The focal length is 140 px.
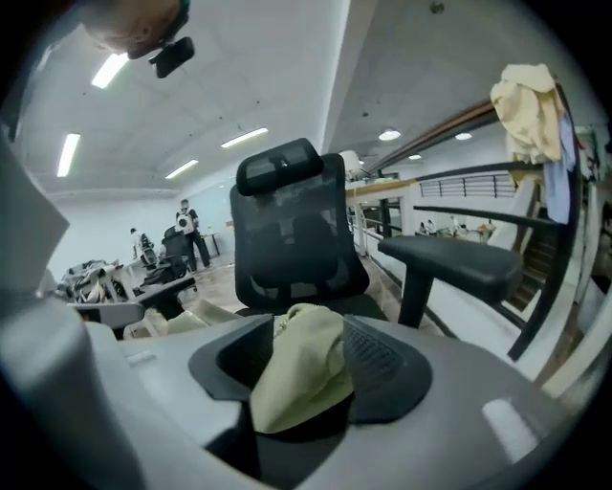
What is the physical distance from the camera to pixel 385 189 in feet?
1.991

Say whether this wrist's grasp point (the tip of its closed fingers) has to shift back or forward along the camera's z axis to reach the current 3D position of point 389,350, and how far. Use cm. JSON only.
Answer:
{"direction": "back", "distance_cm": 5.0}

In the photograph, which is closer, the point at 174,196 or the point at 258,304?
the point at 258,304

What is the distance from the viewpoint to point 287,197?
52.0 cm

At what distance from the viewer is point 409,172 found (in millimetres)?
5263

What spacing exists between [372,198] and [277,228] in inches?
17.97

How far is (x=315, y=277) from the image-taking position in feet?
1.509

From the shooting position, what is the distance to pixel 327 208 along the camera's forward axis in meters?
0.476

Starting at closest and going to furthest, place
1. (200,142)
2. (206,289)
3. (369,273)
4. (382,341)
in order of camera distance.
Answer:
1. (382,341)
2. (369,273)
3. (206,289)
4. (200,142)

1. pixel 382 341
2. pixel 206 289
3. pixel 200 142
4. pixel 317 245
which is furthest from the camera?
pixel 200 142

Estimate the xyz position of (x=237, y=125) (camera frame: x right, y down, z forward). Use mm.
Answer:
(-1869, -3233, 3053)

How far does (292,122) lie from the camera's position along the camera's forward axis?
3.300 m

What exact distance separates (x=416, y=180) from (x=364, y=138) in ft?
16.135

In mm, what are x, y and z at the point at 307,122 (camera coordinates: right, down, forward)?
(31, -3382, 3318)

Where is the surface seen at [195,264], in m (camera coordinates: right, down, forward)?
(-2.543, 0.461, 2.827)

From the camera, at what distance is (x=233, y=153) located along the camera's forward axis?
3.834 meters

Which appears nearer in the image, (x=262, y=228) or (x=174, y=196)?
(x=262, y=228)

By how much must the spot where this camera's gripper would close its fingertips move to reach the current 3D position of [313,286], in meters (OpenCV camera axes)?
(0.029, 0.085, 0.355)

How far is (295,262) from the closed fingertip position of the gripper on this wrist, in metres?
0.370

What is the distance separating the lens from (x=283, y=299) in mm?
482

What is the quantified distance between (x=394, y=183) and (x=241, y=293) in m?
0.815

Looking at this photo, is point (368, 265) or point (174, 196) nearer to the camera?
point (368, 265)

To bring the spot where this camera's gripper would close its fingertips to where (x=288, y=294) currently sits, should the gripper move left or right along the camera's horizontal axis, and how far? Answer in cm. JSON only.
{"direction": "left", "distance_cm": 5.5}

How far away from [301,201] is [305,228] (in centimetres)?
10.3

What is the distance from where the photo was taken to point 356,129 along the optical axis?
3.530 meters

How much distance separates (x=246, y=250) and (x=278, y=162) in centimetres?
35.4

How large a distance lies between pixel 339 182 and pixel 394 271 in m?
0.940
